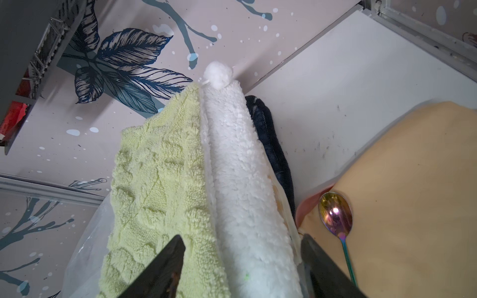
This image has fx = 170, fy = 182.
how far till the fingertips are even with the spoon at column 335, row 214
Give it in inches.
About 3.9 inches

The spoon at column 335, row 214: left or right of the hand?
Right

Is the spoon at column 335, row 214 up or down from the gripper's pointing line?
Down

